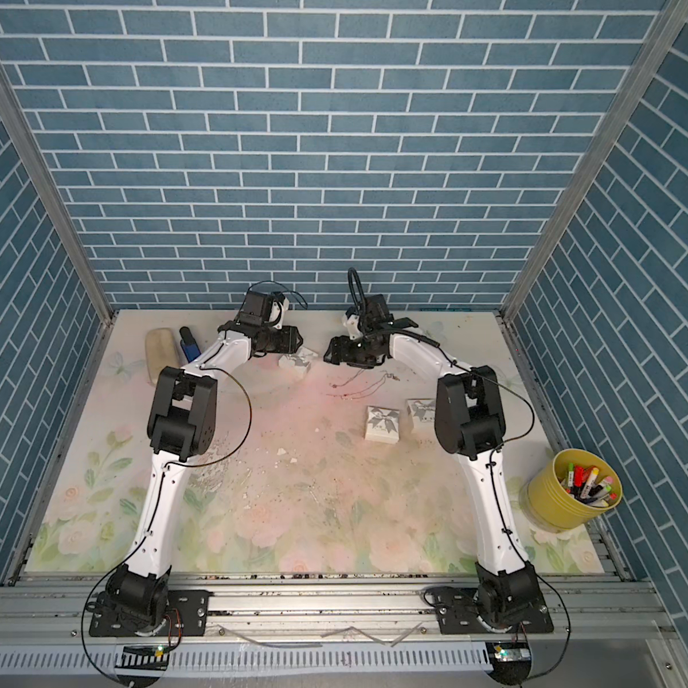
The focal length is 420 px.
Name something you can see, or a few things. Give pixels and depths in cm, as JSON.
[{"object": "aluminium front rail", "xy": [265, 632], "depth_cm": 74.5}]
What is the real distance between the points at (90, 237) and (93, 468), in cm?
56.9
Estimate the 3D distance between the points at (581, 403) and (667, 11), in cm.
74.7
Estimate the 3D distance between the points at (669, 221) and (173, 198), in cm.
98.3
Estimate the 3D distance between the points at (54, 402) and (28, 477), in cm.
17.9
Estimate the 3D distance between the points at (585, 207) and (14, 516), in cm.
140.6
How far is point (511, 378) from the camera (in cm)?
110.6
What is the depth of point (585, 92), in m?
0.823
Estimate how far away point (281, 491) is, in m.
0.899
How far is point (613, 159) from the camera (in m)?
0.885
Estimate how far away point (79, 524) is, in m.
0.855
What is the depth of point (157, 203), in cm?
100.2
